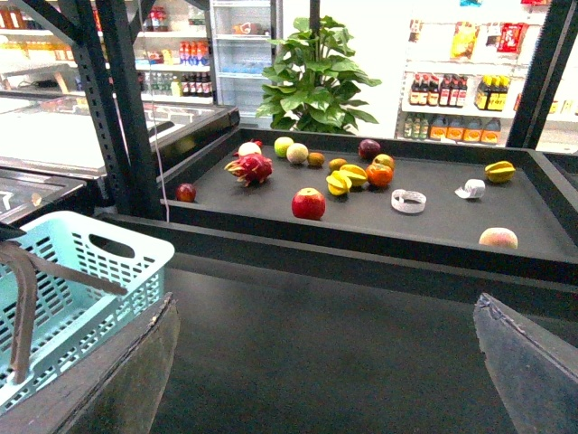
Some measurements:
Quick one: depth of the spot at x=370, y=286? It's about 76.9 centimetres away.
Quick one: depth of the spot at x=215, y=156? It's about 137.2 centimetres away.
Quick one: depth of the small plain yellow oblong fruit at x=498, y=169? It's about 119.3 centimetres away.
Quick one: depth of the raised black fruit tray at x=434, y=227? It's about 97.2 centimetres away.
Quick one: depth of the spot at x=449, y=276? It's about 71.0 centimetres away.
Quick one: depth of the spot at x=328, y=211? It's about 105.6 centimetres away.
